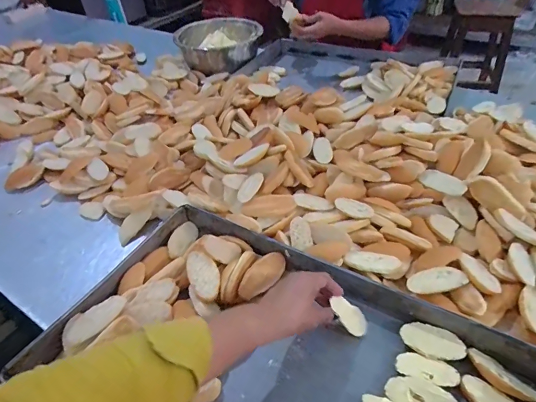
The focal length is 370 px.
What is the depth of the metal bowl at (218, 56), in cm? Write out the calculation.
Opposite edges: (173, 40), (263, 32)
True size ≈ 30.9 cm
Size in the image = sqrt((263 - 173)^2 + (40 - 32)^2) = 90 px
Depth = focal length * true size / size in the image = 370 * 30.9 / 90 = 127.0 cm
